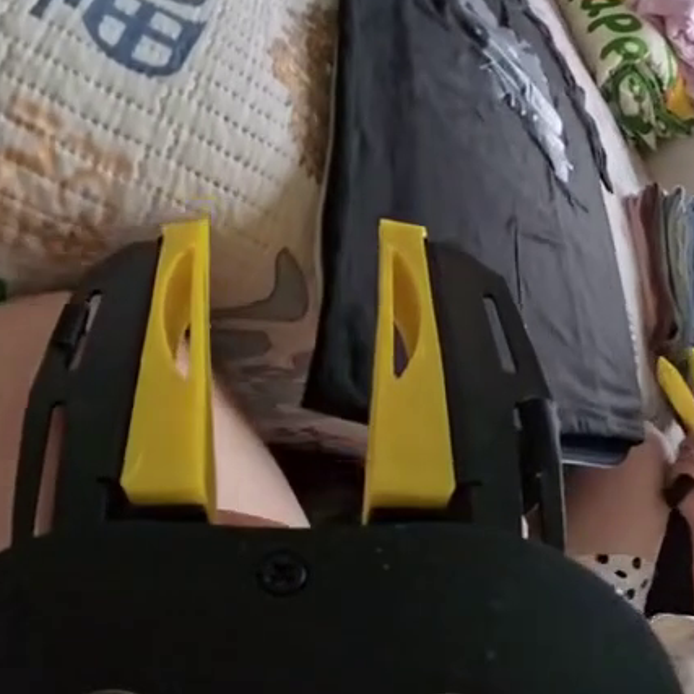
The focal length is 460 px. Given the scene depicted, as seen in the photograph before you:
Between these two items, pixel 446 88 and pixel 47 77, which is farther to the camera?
pixel 446 88

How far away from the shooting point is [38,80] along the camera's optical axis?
13.9cm

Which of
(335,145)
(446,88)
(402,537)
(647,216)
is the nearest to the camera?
(402,537)

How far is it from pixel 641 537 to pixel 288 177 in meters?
0.665

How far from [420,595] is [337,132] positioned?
24.0cm

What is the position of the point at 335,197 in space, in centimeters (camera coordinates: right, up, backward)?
(-0.5, 7.8, -23.0)

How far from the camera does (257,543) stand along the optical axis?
58 millimetres

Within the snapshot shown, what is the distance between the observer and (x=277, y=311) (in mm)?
249

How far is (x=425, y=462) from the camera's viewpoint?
75 mm

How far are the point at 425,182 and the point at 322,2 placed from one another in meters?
0.167

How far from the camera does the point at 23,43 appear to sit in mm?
131

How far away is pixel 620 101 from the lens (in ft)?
4.766

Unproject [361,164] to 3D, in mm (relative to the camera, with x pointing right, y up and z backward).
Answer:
(10, 103, -248)

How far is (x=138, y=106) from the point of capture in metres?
0.169

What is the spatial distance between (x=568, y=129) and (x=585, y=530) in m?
0.593

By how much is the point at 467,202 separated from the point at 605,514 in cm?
51.5

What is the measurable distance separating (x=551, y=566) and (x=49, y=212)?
0.690ft

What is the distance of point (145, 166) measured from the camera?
0.178 m

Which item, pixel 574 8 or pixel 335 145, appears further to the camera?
pixel 574 8

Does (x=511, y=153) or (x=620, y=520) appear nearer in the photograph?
(x=511, y=153)

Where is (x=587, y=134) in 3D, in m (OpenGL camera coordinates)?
(0.459, 0.360, -0.721)

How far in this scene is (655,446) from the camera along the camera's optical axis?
0.631 metres

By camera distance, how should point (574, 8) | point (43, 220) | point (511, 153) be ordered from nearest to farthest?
point (43, 220), point (511, 153), point (574, 8)
